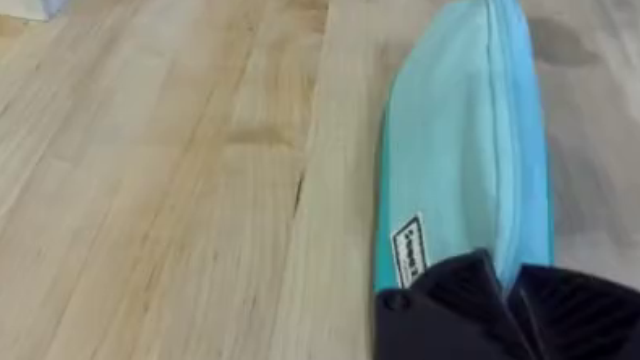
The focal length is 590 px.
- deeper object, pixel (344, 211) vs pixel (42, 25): pixel (42, 25)
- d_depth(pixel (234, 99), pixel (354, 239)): 7 centimeters
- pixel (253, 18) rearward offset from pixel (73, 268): 15 centimeters
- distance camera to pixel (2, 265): 28 centimeters
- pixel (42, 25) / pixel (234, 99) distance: 15 centimeters
